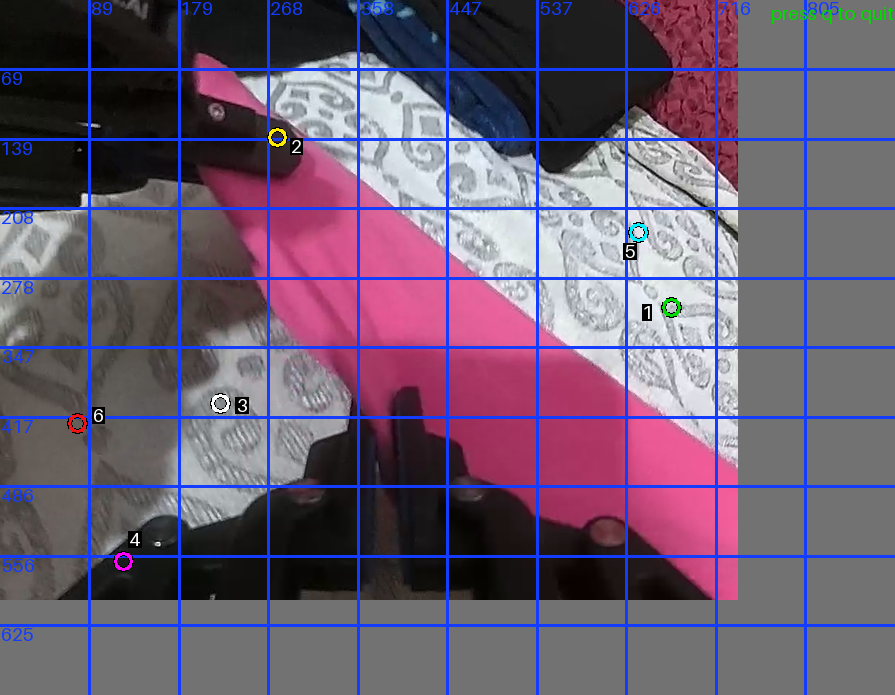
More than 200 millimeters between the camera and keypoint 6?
No
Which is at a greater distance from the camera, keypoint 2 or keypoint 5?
Keypoint 5
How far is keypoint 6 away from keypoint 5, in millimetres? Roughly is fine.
About 327 millimeters
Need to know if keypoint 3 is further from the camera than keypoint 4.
Yes
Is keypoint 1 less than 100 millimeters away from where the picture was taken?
No
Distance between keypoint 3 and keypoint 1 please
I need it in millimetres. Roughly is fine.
About 259 millimeters
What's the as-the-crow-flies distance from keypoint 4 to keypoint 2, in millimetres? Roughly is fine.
About 116 millimeters
